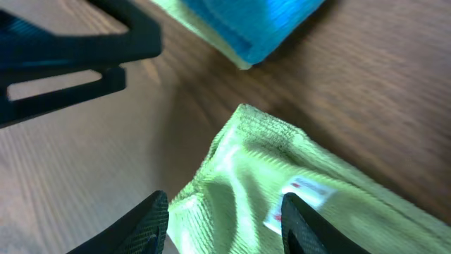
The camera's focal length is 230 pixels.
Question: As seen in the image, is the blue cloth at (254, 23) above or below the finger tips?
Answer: Above.

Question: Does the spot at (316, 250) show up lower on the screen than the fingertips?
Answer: Yep.

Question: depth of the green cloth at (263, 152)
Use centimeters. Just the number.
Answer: 13

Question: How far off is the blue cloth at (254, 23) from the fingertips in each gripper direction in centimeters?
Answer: right by 2, then up by 7, then forward by 11

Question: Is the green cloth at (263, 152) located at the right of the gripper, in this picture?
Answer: Yep.

